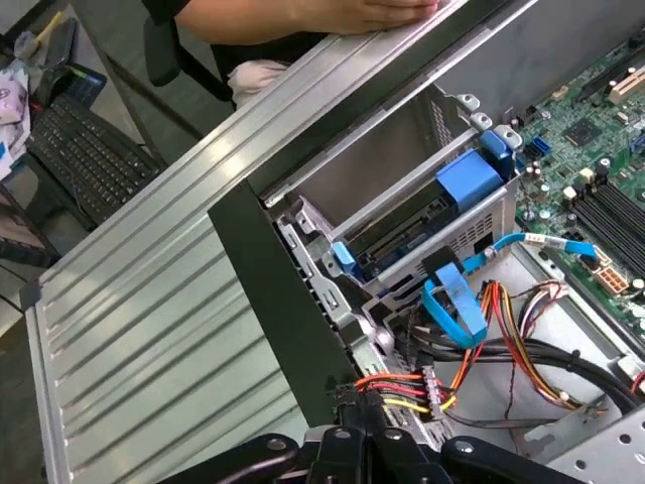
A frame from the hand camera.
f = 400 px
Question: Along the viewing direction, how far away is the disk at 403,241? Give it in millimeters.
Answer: Around 235 millimeters.

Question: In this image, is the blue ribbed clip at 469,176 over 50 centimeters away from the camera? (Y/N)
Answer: N

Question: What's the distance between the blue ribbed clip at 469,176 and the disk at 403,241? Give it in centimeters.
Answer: It's about 5.2 centimeters.

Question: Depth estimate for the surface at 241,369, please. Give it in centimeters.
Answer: It's about 42.5 centimeters away.

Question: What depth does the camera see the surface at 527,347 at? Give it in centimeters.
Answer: The depth is 27.4 centimeters.

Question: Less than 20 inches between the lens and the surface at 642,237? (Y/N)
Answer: Y

